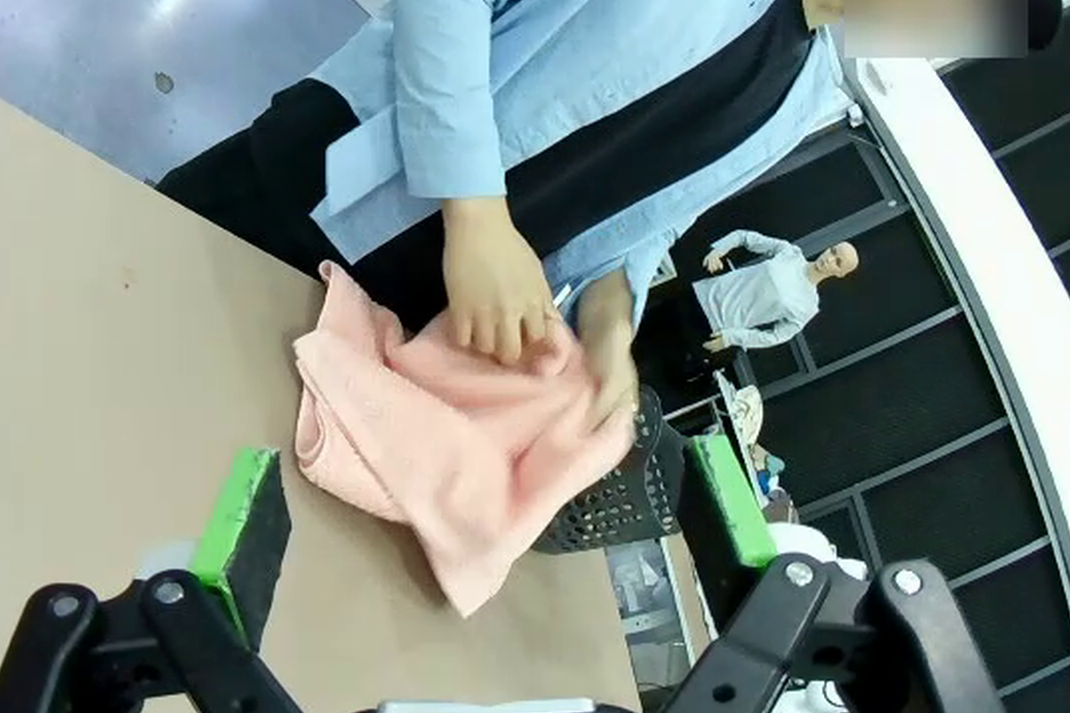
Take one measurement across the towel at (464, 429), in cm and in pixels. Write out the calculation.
True span ≈ 32.3 cm
Edge pixels: (324, 304), (556, 511)
Span in the image = √((556 − 324)² + (511 − 304)²) = 311 px
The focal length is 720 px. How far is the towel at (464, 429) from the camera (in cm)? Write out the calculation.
Distance = focal length × true span ÷ span in the image = 720 × 32.3 ÷ 311 = 74.8 cm
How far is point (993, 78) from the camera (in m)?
4.55
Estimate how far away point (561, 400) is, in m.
0.75
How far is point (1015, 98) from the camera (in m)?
4.40
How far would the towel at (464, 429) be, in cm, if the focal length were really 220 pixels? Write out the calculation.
Distance = focal length × true span ÷ span in the image = 220 × 32.3 ÷ 311 = 22.8 cm
